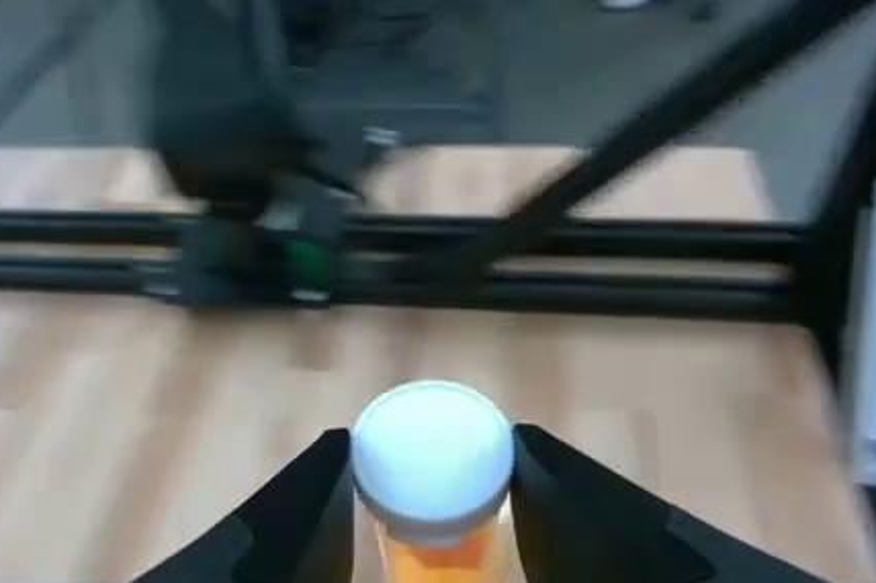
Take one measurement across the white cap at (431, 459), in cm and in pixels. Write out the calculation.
Real span ≈ 2.6 cm
Opposite edges: (431, 381), (431, 545)
Span in pixels = 545 − 381 = 164 px
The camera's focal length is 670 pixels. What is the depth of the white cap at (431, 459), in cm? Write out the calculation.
Distance from the camera = focal length × real span ÷ span in pixels = 670 × 2.6 ÷ 164 = 10.6 cm
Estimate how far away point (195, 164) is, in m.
0.386
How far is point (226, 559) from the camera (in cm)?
6.4
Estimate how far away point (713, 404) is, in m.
0.376
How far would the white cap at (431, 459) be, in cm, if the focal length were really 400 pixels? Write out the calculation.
Distance from the camera = focal length × real span ÷ span in pixels = 400 × 2.6 ÷ 164 = 6.3 cm
